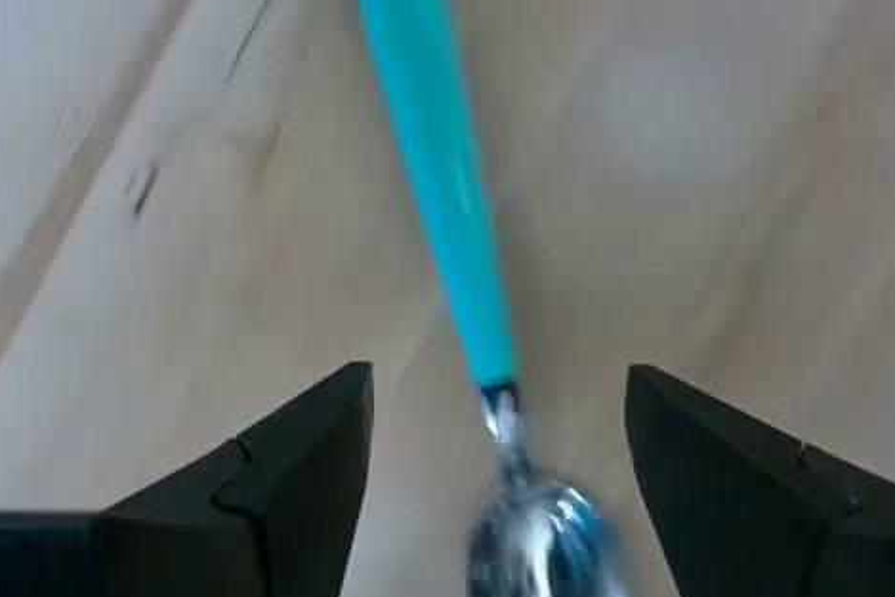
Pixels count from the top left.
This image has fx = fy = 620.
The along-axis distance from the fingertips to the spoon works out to 23 millimetres.
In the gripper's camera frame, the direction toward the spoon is down.
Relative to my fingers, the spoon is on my right.
